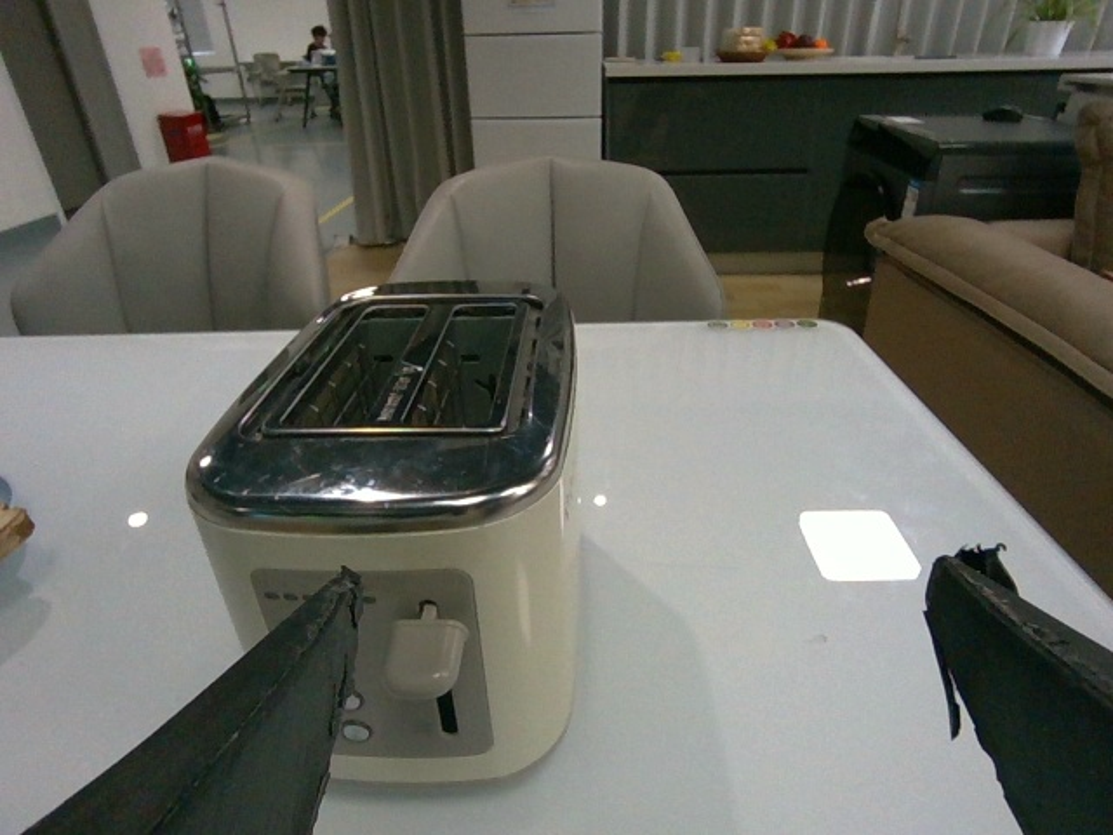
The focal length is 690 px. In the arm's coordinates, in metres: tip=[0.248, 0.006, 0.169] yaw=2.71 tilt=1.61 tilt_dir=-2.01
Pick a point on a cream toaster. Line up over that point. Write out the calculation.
Cream toaster: pixel (392, 522)
Spot straight below the gripper: below the image
Error right in the image ~ -0.069 m
Error up in the image ~ 0.120 m
Image right, in the arm's axes = (cos(yaw), sin(yaw)) = (cos(2.71), sin(2.71)) = (-0.908, 0.418)
Image up, in the arm's axes = (-sin(yaw), cos(yaw)) = (-0.418, -0.908)
Move = error right * image right + error up * image up = -0.069 * (-0.908, 0.418) + 0.120 * (-0.418, -0.908) = (0.012, -0.138) m
Target = tip + move = (0.248, 0.006) + (0.012, -0.138) = (0.260, -0.132) m
Distance to move = sqrt(0.012**2 + (-0.138)**2) = 0.139 m
Lined up to begin with (within 0.02 m)? 0.139 >= 0.02, so no
